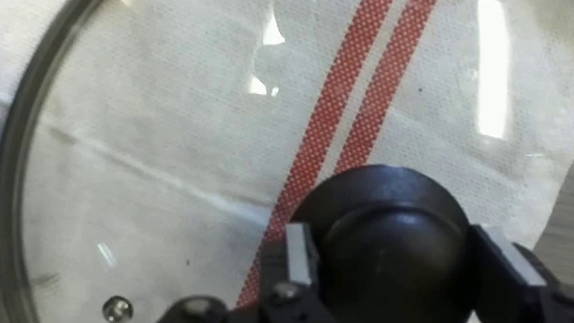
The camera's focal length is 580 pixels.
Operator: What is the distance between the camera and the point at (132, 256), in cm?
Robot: Roughly 20.2 cm.
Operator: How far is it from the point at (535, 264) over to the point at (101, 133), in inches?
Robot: It comes to 5.5 in.
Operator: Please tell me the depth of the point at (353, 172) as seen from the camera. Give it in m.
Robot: The camera is 0.173 m from the point at (353, 172).
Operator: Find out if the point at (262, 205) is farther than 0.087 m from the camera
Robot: Yes
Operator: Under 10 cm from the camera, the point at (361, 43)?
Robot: No
